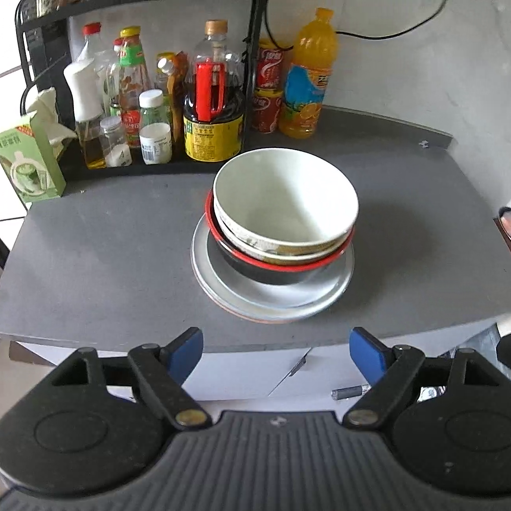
the bowl at <283, 201> est. width - 0.151 m.
camera-to-bowl at <283, 201> distance - 0.365 m.
the large white plate depth - 0.316 m.
